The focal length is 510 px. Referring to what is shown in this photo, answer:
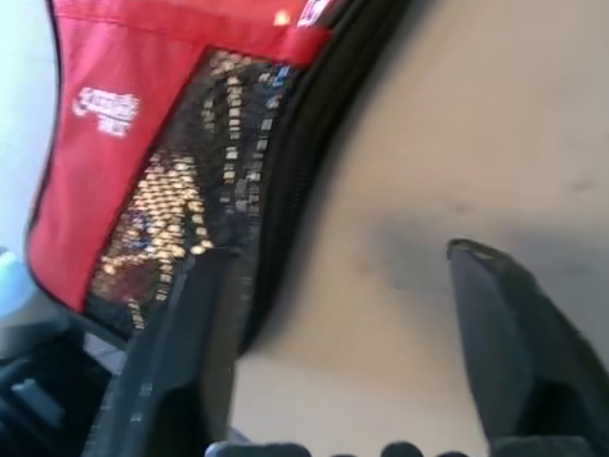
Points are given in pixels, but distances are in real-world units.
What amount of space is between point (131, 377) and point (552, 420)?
0.218 ft

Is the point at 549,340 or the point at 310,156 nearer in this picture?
the point at 549,340

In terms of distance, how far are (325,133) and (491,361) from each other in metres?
0.089

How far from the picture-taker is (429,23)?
147 mm

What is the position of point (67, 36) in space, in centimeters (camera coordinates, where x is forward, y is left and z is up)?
(19.9, 9.4, 7.6)

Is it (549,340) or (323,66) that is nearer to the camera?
(549,340)

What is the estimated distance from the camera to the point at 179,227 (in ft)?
0.566

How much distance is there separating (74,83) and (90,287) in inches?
3.16

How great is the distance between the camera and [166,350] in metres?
0.083

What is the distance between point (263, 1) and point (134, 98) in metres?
0.059

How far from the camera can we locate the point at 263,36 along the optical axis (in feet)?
0.507

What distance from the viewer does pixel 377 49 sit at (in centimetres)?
15.2

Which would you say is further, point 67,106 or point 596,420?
point 67,106

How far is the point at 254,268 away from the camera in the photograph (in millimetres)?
161

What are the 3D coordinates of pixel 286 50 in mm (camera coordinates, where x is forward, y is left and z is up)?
(150, 5, 53)

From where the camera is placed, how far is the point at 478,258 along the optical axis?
10.8 centimetres

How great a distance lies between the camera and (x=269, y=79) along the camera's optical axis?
15.3 centimetres

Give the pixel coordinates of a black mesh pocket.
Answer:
(189,165)
